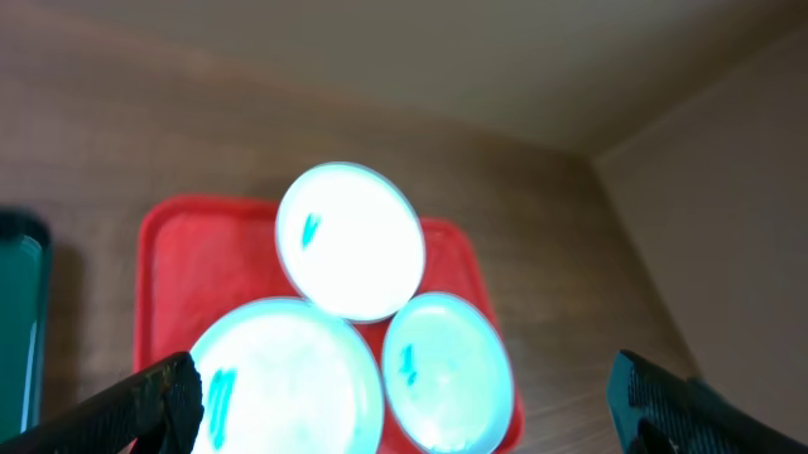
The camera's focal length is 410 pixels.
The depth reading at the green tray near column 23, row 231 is 12.4in.
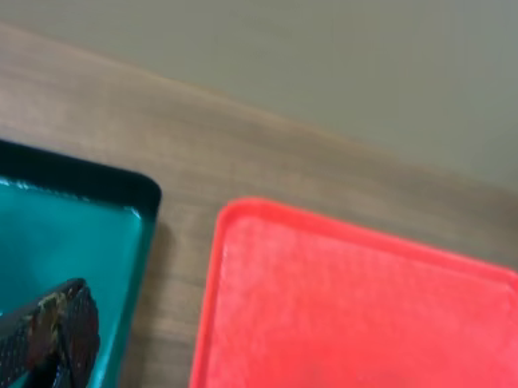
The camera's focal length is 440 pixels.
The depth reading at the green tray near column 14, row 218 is 13.0in.
